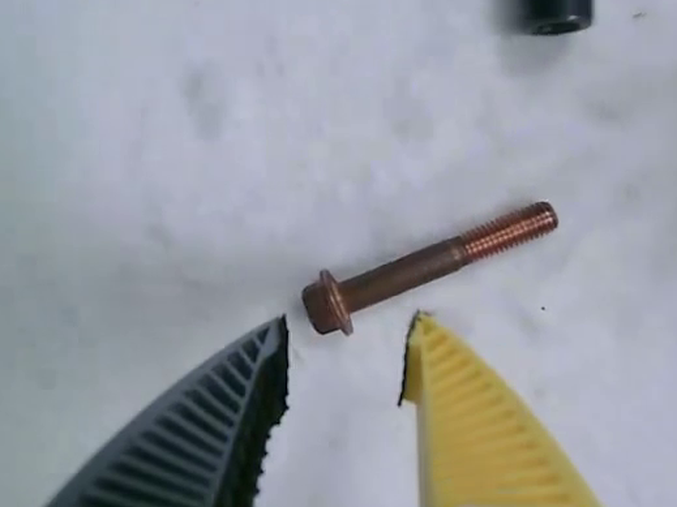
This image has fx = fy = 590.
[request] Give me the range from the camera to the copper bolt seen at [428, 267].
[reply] approximately 165 millimeters
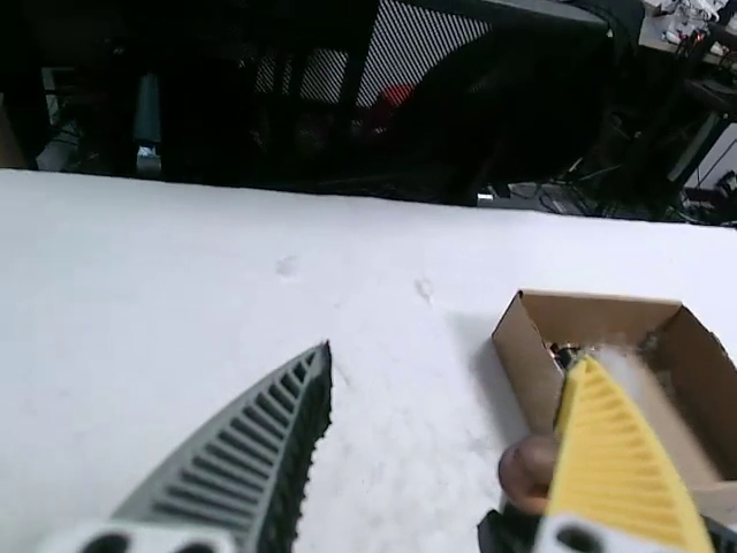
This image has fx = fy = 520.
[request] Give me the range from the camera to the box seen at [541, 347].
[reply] approximately 332 millimeters
